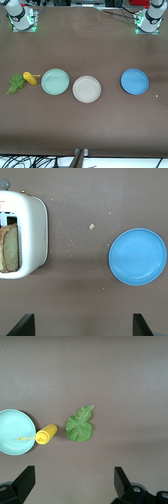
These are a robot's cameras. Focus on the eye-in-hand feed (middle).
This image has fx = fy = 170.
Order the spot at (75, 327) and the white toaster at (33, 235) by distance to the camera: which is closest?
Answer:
The white toaster at (33, 235).
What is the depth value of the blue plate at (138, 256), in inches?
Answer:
22.5 inches, roughly.
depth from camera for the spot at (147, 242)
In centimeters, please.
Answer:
It's about 55.9 centimeters away.
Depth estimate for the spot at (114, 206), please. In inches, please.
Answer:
About 21.6 inches from the camera.
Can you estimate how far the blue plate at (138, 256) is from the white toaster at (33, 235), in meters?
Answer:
Approximately 0.352 meters.
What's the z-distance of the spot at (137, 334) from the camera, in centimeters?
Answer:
The spot at (137, 334) sits about 13.0 centimeters away.
